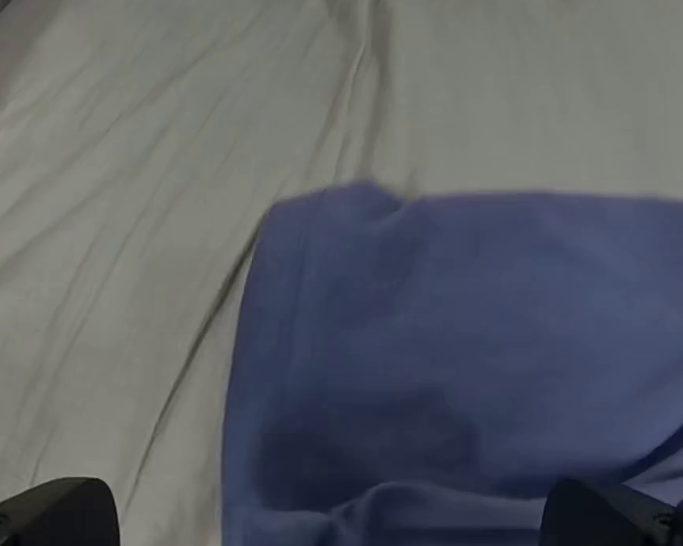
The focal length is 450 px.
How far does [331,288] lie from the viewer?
0.183 metres

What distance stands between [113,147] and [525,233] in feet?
0.788

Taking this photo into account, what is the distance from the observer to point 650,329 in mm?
161

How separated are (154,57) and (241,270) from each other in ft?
0.694

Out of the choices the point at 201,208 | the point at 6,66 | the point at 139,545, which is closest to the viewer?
the point at 139,545

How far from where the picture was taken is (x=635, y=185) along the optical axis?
0.643ft

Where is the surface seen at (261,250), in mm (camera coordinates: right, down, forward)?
(-36, -10, 199)

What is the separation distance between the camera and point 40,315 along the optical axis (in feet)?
0.666

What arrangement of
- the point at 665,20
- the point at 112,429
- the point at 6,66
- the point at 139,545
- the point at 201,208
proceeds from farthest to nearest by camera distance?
the point at 6,66 > the point at 665,20 > the point at 201,208 > the point at 112,429 > the point at 139,545

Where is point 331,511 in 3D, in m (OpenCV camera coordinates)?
(-0.003, 0.083, 0.144)

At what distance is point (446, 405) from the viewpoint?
0.159 meters

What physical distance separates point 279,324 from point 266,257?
0.033 meters

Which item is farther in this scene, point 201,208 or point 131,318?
point 201,208

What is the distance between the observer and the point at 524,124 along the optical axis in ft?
0.721

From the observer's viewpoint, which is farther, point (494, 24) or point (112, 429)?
point (494, 24)

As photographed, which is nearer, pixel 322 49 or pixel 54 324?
pixel 54 324

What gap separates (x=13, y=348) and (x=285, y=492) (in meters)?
0.165

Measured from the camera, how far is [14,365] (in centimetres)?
19.1

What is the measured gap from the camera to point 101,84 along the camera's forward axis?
292 millimetres

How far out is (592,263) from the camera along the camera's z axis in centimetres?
17.7

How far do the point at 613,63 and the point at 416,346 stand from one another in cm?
23.0

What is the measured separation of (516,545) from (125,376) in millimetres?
170

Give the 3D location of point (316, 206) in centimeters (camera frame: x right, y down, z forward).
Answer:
(-1.1, -3.1, 20.5)
